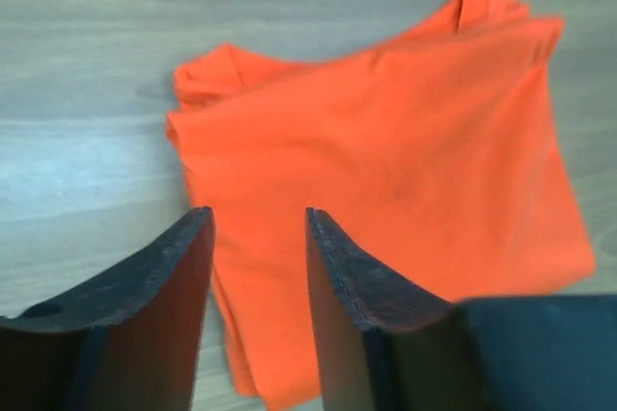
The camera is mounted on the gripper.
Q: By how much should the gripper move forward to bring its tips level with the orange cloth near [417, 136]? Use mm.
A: 123 mm
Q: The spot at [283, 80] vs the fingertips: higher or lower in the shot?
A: higher
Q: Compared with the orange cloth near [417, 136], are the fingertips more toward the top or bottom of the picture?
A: bottom
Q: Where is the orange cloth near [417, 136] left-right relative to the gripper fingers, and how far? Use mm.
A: right: 94 mm
